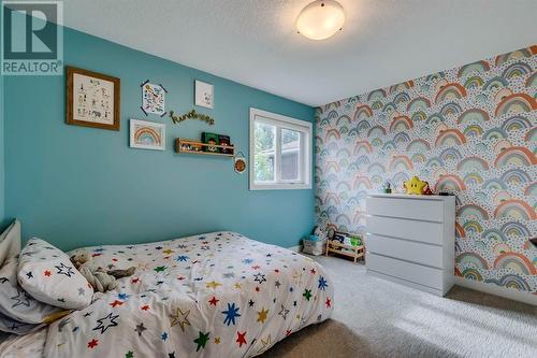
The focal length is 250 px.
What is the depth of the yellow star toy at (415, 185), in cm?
292.0
